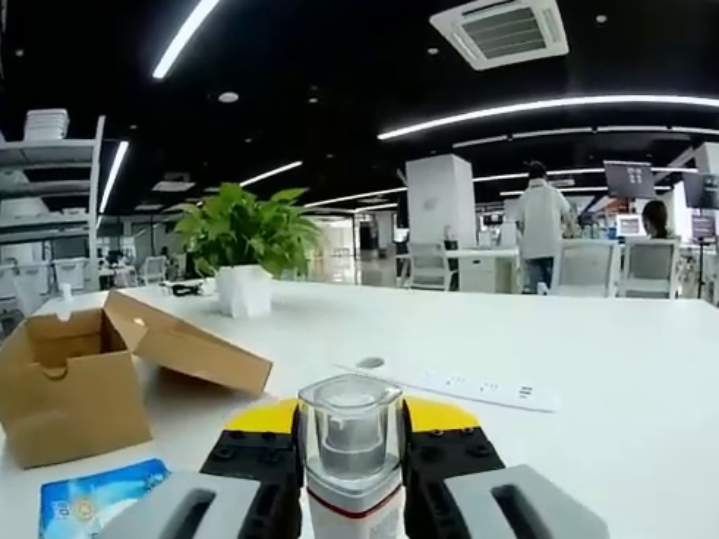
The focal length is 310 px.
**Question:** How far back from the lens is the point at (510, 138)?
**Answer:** Looks like 450 cm.

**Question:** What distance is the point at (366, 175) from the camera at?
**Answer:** I'd estimate 548 cm.

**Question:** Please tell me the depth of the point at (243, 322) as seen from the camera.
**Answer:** About 67 cm from the camera.

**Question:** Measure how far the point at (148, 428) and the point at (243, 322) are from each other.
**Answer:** The distance is about 47 cm.

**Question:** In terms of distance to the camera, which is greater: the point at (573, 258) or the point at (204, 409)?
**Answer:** Probably the point at (573, 258).

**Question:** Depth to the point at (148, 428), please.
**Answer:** 20 cm.

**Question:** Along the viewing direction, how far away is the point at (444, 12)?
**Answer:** Depth: 150 cm.

